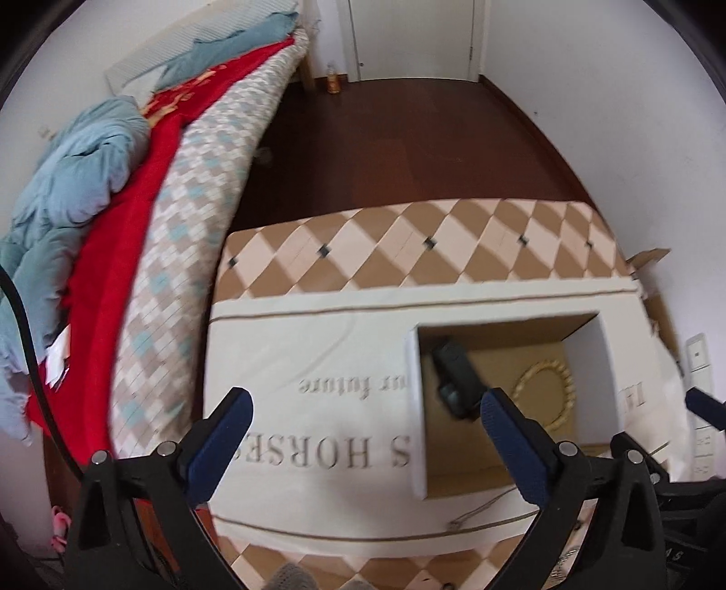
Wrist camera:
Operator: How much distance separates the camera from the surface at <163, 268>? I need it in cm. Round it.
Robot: 32 centimetres
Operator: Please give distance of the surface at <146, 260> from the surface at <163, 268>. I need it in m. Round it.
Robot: 0.04 metres
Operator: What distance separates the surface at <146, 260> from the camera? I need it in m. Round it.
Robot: 0.32 metres
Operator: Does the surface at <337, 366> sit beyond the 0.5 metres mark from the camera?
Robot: No
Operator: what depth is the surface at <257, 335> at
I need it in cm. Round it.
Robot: 28 centimetres
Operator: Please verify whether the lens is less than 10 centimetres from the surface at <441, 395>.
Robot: No
